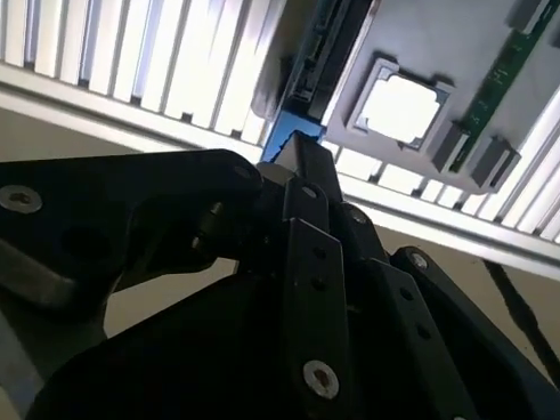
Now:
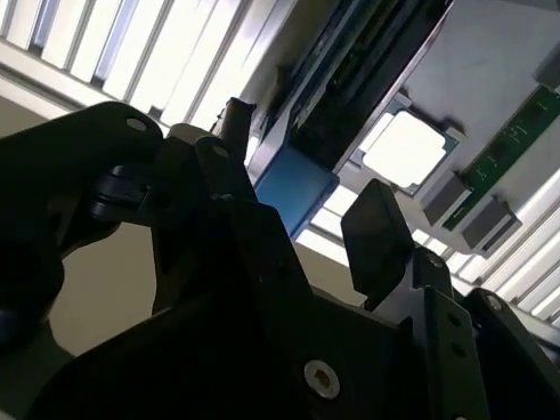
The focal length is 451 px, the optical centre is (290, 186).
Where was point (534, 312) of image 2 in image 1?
[557, 239]
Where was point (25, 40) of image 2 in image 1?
[74, 77]
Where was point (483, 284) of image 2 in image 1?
[502, 221]
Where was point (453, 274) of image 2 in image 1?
[472, 217]
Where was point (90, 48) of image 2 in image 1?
[126, 72]
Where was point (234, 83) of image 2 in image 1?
[247, 80]
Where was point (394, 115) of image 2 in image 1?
[386, 81]
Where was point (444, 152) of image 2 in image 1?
[438, 105]
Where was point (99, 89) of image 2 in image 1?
[138, 106]
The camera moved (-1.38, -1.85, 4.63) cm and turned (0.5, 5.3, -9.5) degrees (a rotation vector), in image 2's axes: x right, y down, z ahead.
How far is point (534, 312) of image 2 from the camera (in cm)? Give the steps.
Same point in image 1: (557, 239)
Lens distortion: small
With the camera's turn undone = (557, 239) rotated by (-0.5, -5.3, 9.5) degrees = (492, 278)
Disparity in x = 492 - 534 = -42 px
Pixels from centre = 492 - 290 = 202 px
Depth = (focal length * move right - pixels from centre * move ahead) / disparity = (451 * (-1.38) - 202 * 4.63) / (-42) = (-622.38 - 935.26) / (-42) = -1557.64 / (-42) = 37.1 cm
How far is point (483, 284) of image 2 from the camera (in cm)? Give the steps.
Same point in image 1: (502, 221)
Lens distortion: small
With the camera's turn undone = (502, 221) rotated by (-0.5, -5.3, 9.5) degrees = (445, 253)
Disparity in x = 445 - 483 = -38 px
Pixels from centre = 445 - 290 = 155 px
Depth = (focal length * move right - pixels from centre * move ahead) / disparity = (451 * (-1.38) - 155 * 4.63) / (-38) = (-622.38 - 717.65) / (-38) = -1340.03 / (-38) = 35.3 cm
